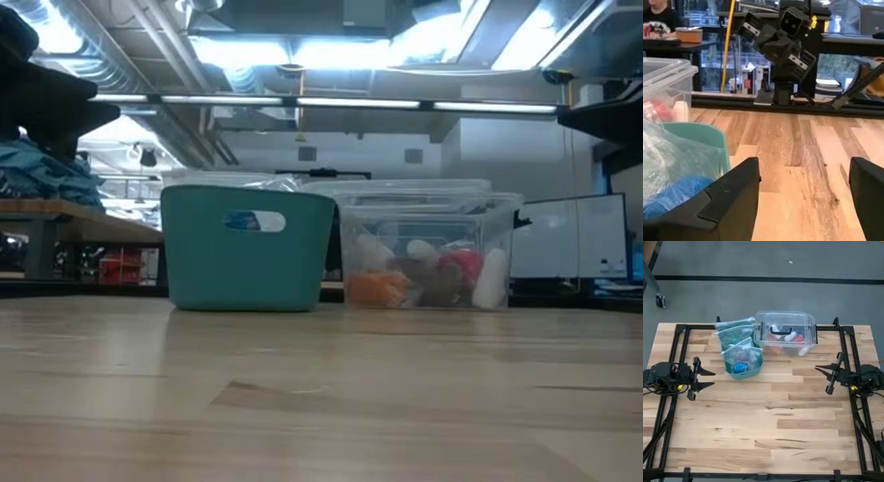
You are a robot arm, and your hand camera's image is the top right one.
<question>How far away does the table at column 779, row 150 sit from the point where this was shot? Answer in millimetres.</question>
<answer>About 486 millimetres.</answer>
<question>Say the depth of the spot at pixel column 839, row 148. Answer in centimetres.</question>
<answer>Estimated at 50.8 centimetres.</answer>
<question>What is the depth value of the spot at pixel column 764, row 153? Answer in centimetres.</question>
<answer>It's roughly 46.9 centimetres from the lens.</answer>
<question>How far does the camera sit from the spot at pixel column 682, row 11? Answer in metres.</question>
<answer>Close to 3.176 metres.</answer>
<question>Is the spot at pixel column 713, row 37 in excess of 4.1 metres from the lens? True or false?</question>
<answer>False</answer>
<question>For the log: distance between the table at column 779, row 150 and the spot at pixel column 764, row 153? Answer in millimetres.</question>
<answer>It's about 32 millimetres.</answer>
